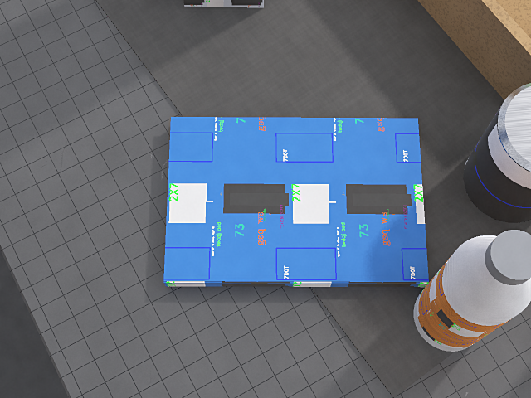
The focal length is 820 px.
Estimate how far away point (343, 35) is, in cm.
71.9
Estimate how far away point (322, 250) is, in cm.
64.0
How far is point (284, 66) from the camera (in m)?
0.708
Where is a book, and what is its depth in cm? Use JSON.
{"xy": [295, 202], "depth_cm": 65.3}
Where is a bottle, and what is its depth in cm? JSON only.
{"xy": [475, 291], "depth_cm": 50.1}
